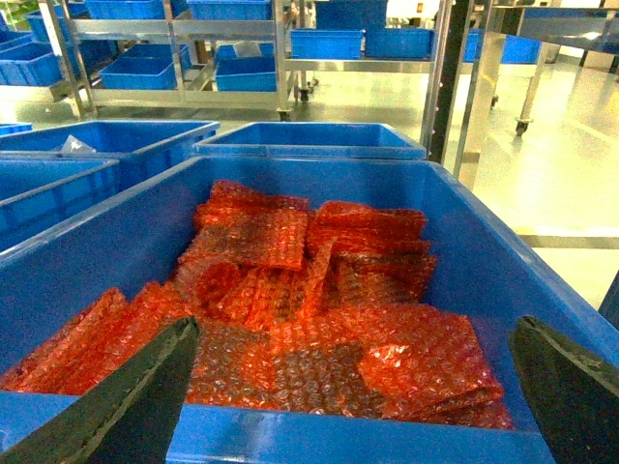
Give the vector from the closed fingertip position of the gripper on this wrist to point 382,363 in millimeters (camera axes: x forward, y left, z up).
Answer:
(152, -35, -58)

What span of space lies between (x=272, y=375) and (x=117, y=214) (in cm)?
20.7

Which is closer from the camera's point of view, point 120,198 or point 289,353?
point 289,353

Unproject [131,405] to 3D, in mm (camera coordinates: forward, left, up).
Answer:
(69, 33, -30)

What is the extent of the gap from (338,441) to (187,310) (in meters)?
0.218

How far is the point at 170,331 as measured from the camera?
9.0 cm

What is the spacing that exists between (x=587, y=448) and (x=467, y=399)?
6.58 inches

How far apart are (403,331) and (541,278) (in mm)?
95

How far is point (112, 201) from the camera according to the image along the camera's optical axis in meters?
0.354

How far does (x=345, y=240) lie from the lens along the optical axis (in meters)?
0.462

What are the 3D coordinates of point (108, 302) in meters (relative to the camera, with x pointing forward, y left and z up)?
(0.312, 0.165, -0.050)

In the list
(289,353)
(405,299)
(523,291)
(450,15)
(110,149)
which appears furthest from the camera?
(110,149)

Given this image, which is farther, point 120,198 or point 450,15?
point 450,15

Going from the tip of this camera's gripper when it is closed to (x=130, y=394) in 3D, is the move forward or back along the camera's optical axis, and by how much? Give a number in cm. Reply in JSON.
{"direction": "back", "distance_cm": 3.1}

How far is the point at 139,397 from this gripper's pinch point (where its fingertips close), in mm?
51

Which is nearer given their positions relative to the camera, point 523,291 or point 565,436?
point 565,436

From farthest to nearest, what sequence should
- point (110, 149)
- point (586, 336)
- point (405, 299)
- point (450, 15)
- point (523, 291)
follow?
point (110, 149), point (450, 15), point (405, 299), point (523, 291), point (586, 336)

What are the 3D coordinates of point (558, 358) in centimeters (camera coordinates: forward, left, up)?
(8.4, -5.3, -2.6)

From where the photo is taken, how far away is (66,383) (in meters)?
0.228

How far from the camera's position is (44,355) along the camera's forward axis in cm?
25.4

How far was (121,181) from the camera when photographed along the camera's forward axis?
0.557 m

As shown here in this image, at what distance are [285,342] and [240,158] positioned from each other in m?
0.343

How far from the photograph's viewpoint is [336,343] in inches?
10.97

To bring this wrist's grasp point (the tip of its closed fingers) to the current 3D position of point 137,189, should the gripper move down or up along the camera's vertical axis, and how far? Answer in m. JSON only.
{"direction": "up", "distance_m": 0.074}

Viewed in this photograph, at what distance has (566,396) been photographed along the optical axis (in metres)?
0.081

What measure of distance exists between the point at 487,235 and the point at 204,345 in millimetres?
229

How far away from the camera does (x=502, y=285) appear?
268 millimetres
